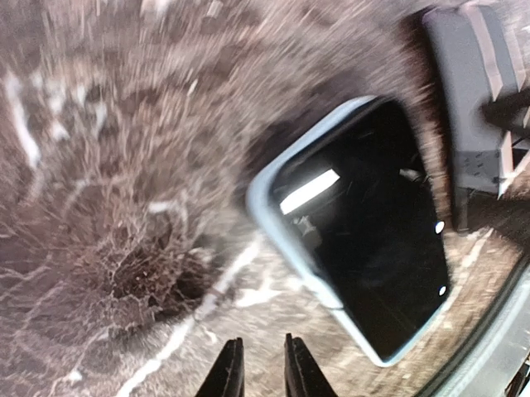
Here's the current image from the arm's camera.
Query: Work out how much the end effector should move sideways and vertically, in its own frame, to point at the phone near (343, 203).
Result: 30 millimetres to the right, 43 millimetres up
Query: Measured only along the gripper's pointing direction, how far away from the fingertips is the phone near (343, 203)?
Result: 32 millimetres
